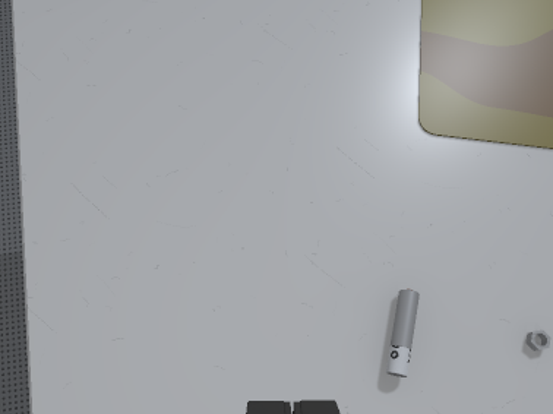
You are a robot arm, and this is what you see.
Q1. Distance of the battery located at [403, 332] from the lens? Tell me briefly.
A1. From the viewpoint of this photo, the battery located at [403, 332] is 25.1 cm away.

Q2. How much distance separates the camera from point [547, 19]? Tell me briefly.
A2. Along the camera's viewing axis, point [547, 19] is 34.6 cm out.

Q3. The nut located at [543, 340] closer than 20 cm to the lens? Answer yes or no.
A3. No.

